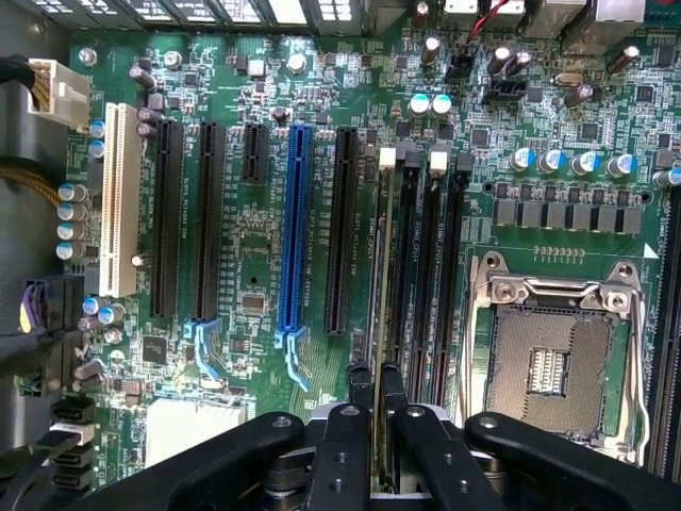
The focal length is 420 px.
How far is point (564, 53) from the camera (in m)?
0.176
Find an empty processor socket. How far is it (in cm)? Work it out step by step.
Location: (553, 362)
Opposite edges: (491, 361), (602, 375)
Size in pixels = sqrt((602 - 491)^2 + (375 - 361)^2) = 112 px
Actual size: about 4.8 cm
Distance = focal length * actual size / size in pixels = 420 * 4.8 / 112 = 18.0 cm
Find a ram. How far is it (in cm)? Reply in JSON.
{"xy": [381, 265], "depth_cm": 18.8}
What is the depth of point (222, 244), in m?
0.196
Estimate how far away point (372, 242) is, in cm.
18.9
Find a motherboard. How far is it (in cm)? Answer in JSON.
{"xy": [255, 265], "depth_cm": 19.5}
